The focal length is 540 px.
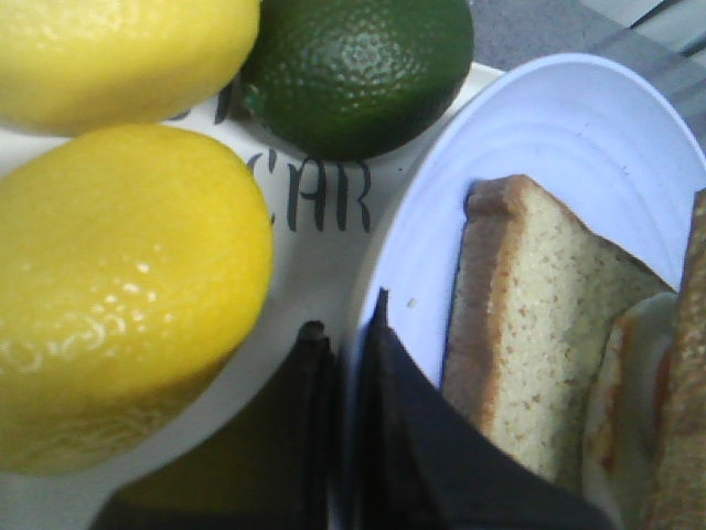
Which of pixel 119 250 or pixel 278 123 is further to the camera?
pixel 278 123

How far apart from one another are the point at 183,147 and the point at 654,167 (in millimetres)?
193

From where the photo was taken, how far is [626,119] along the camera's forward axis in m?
0.206

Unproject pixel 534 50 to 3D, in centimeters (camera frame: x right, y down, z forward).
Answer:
(12.5, -13.1, 37.6)

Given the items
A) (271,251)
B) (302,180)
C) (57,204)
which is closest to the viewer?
(57,204)

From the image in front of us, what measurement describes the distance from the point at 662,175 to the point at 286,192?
156 millimetres

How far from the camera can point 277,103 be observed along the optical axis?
6.52 inches

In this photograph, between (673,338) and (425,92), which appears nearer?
(673,338)

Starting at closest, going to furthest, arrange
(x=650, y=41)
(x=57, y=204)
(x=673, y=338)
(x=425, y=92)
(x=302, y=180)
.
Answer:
1. (x=57, y=204)
2. (x=673, y=338)
3. (x=425, y=92)
4. (x=302, y=180)
5. (x=650, y=41)

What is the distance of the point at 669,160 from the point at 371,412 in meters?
0.186

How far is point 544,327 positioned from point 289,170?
0.336ft

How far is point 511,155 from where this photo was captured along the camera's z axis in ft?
0.638

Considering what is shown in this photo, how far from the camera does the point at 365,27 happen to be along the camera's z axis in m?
0.161

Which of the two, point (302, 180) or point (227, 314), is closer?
point (227, 314)

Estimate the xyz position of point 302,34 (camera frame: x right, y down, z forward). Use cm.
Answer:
(-1.5, -6.0, 16.0)

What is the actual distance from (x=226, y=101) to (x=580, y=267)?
0.134m

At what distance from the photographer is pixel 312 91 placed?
16.3 cm

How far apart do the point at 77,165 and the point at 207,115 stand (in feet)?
0.278

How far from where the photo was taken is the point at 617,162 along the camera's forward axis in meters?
0.221

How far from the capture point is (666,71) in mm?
551

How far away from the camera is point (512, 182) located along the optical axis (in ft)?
0.567

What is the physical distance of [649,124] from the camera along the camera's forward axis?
0.208 meters

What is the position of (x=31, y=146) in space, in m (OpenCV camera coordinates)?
(-0.084, -0.024, 0.142)
